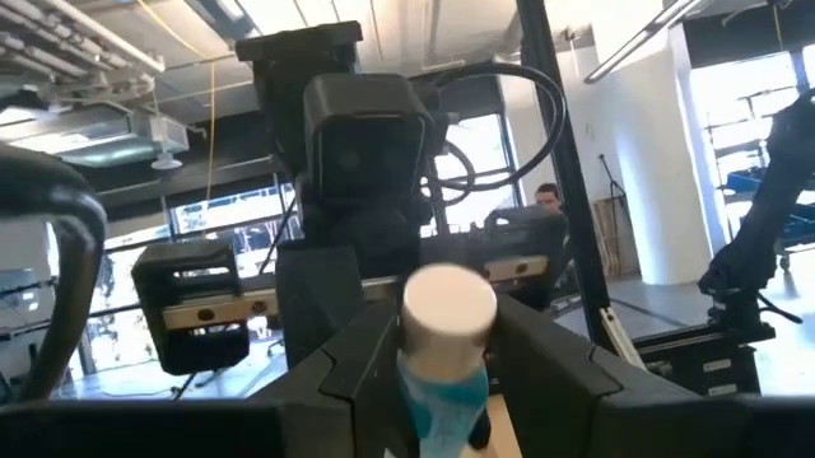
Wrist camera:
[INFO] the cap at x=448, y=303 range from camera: 94 mm.
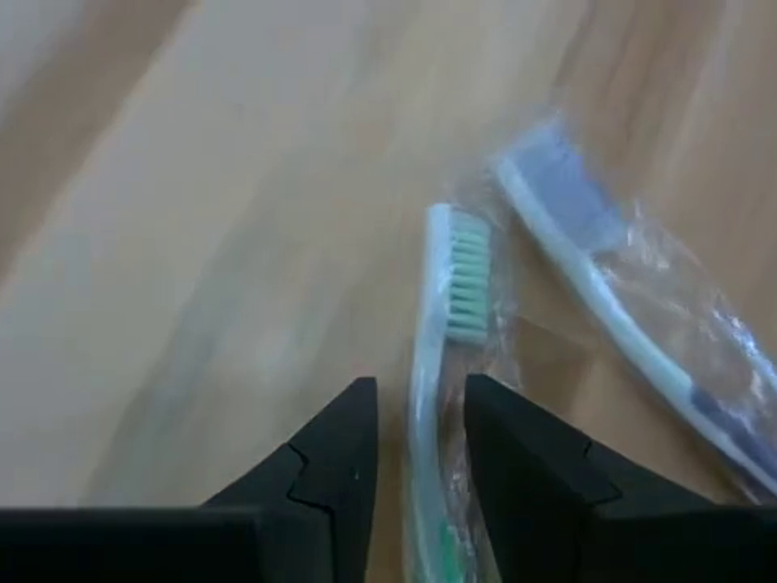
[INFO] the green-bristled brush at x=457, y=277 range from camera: 115 mm.
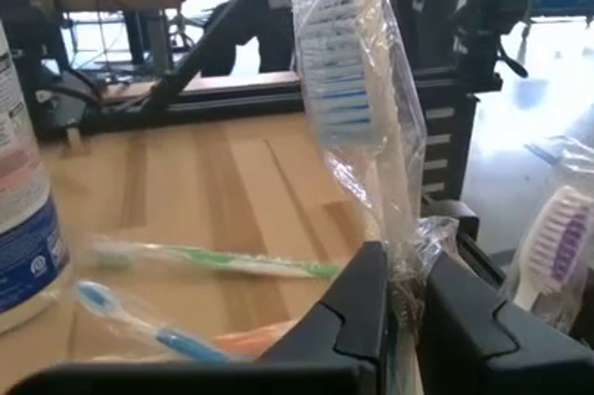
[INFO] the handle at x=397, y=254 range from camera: 95 mm.
